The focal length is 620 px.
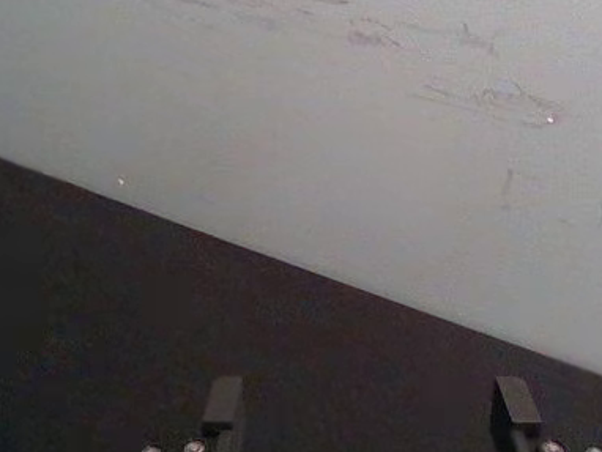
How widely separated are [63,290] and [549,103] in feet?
0.981

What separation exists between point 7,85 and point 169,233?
159 millimetres

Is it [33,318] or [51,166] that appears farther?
[51,166]

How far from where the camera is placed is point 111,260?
0.386 m

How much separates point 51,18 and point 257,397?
28.1 cm

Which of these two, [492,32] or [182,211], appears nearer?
[492,32]

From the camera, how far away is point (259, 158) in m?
0.417

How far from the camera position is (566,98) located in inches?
13.77

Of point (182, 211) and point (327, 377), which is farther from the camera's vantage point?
point (182, 211)

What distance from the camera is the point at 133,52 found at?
409 millimetres

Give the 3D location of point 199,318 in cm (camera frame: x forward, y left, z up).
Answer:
(36.5, 5.8, -5.3)

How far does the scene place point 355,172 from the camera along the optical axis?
1.324 feet

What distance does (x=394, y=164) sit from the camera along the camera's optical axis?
39.5 cm

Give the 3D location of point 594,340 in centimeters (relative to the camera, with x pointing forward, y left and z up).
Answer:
(41.1, -19.9, -7.8)

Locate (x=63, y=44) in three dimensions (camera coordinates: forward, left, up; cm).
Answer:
(42.0, 15.8, 12.2)

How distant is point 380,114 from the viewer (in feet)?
1.256

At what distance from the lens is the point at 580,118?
0.353 metres

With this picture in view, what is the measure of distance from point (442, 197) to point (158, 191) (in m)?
0.199

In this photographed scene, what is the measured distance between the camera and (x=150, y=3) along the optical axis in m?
0.392

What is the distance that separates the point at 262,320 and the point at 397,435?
10.2 centimetres

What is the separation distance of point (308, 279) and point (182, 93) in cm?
14.9
